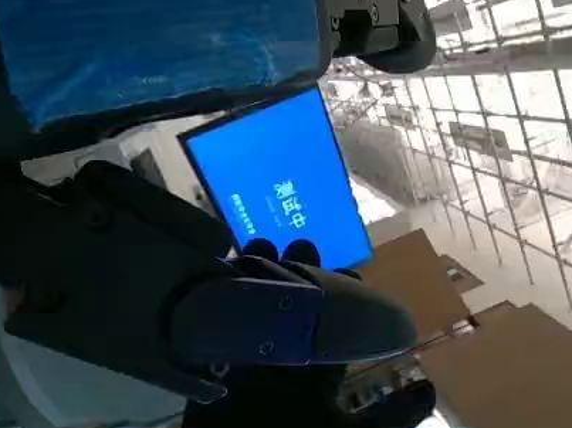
Q1. How far do you reckon point (311,216) is from point (40,387) in feet? Answer in JSON.
A1. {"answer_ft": 2.4}

Q2. Camera-to-point (51,381) range in feet? Answer in JSON.
A2. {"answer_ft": 3.7}

Q3. Is the distance from the camera to point (40,387) greater than the distance to point (311,211)? Answer in JSON.
A3. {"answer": false}

Q4. Checking: how far is point (311,216) from my camera right now in feet? Answer in JSON.
A4. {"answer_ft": 5.0}

Q5. Camera-to-point (288,116) range in feet? Answer in JSON.
A5. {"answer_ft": 4.5}

Q6. Based on this photo, what's the distance between point (318,141) and point (288,116) in feet? Answer in JSON.
A6. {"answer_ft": 0.3}

Q7. Please tell me the depth of point (318,141) as seen from the camera. [feet] Answer in JSON.
A7. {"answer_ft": 4.7}

Q8. I want to know how far point (264,230) is from the camera. [feet] Answer in JSON.
A8. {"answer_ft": 4.9}

